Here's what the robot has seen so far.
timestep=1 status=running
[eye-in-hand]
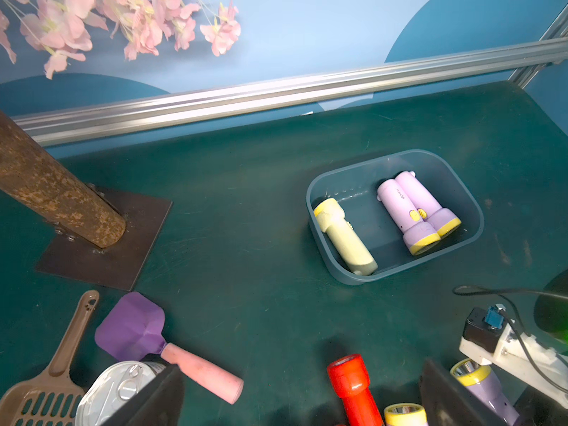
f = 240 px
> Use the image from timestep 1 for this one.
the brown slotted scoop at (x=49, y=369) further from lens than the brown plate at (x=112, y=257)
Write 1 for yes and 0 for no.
0
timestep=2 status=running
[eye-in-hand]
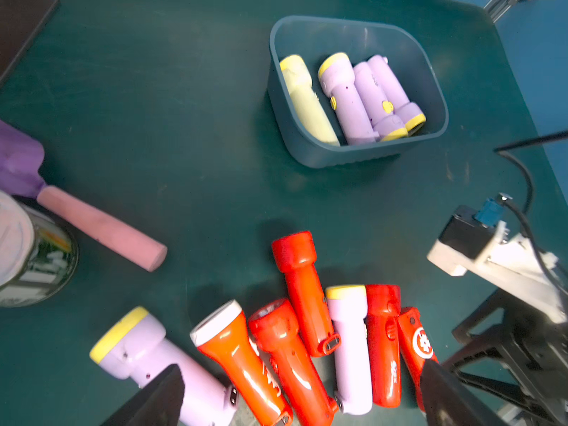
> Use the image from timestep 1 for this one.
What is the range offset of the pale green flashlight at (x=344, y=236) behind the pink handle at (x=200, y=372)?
approx. 2.5in
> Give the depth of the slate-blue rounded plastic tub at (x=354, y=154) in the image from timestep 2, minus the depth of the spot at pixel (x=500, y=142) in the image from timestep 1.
-7.6in
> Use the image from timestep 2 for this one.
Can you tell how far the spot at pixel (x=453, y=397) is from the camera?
approx. 2.7in
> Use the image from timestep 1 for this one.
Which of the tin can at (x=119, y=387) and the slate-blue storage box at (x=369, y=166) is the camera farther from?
the slate-blue storage box
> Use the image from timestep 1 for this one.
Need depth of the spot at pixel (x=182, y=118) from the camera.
approx. 16.2in
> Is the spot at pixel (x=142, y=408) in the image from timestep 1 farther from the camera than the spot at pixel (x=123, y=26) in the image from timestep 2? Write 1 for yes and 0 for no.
0
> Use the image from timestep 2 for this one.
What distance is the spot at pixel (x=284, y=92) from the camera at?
approx. 9.9in
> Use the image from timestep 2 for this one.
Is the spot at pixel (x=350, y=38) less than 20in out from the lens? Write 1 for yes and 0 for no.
1
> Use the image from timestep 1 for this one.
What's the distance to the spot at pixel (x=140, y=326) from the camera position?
approx. 11.5in
